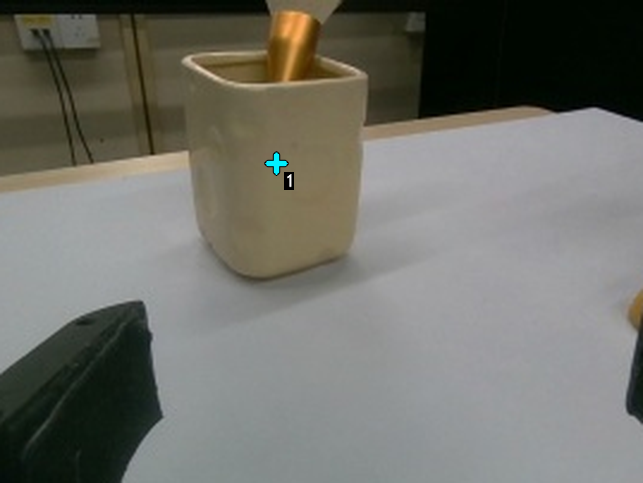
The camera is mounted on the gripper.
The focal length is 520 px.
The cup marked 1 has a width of 9 centimeters.
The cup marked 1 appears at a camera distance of 26 centimeters.
